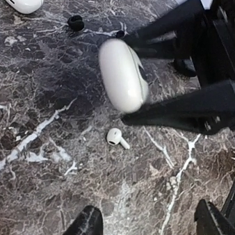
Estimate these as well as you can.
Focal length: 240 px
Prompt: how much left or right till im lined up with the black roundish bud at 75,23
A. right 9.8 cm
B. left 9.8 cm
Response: B.

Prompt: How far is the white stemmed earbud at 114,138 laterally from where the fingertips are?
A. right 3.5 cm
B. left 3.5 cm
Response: B.

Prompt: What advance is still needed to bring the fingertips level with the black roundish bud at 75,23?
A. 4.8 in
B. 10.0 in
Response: B.

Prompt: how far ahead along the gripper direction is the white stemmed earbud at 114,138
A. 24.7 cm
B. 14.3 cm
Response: B.

